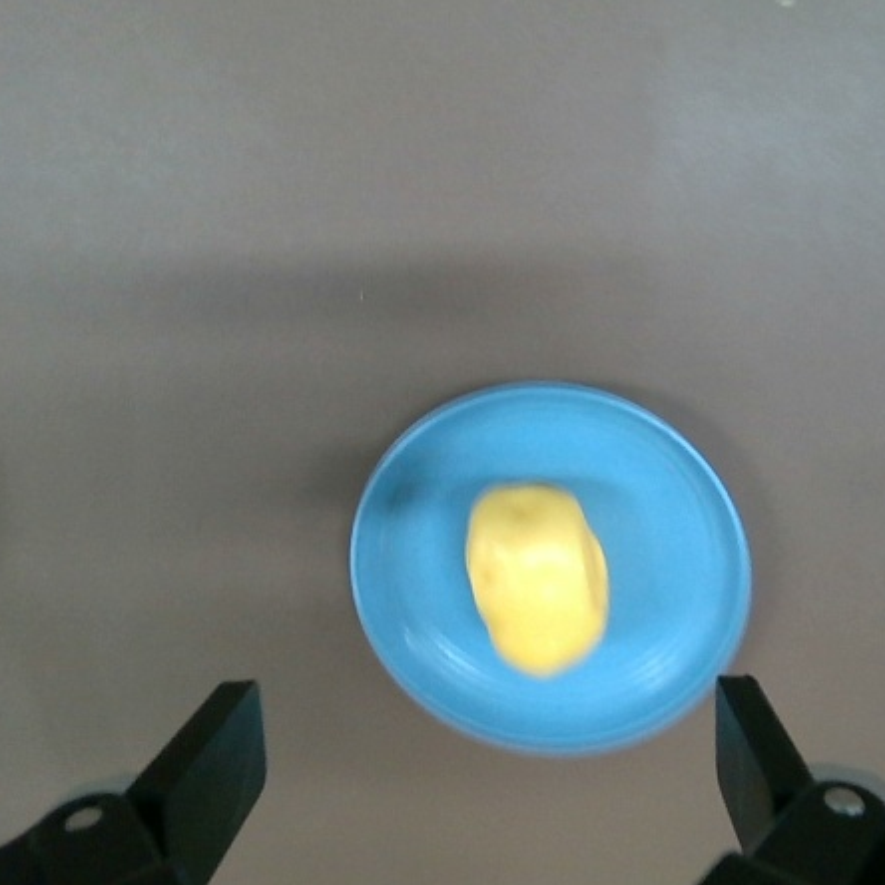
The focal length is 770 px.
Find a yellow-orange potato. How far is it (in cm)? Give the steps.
Position in the image: (537, 583)
Opposite edges: (507, 485), (569, 668)
Span in pixels = √((569 - 507)² + (668 - 485)²) = 193 px
Actual span ≈ 8.9 cm
Depth = focal length · actual span / span in pixels = 770 · 8.9 / 193 = 35.5 cm
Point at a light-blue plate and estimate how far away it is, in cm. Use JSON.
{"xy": [680, 531], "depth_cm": 37.3}
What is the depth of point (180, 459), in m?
0.404
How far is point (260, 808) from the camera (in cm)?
45.6
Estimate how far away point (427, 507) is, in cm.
38.8
